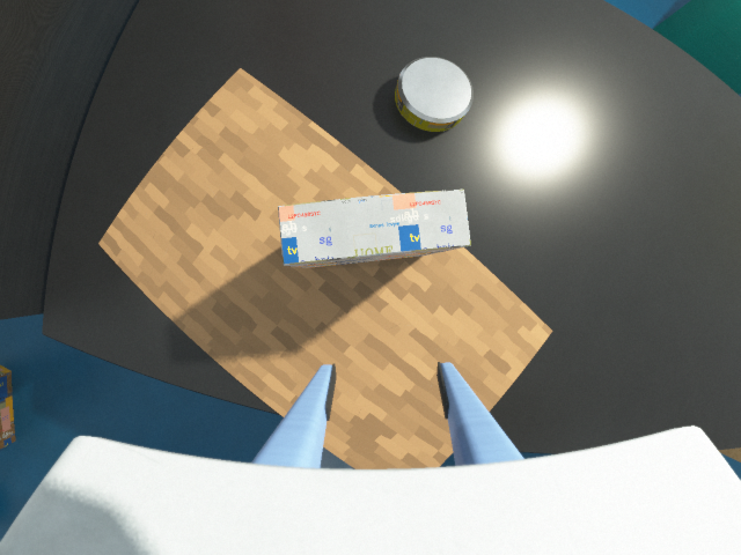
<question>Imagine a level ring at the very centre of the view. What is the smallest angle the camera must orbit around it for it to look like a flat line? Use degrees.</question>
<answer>86</answer>
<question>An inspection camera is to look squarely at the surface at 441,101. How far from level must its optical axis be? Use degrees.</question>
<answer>90</answer>
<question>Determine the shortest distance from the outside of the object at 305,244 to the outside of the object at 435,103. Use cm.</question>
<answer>10</answer>
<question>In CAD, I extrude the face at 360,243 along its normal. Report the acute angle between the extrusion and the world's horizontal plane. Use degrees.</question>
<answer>90</answer>
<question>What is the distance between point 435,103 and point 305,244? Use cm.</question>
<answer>24</answer>
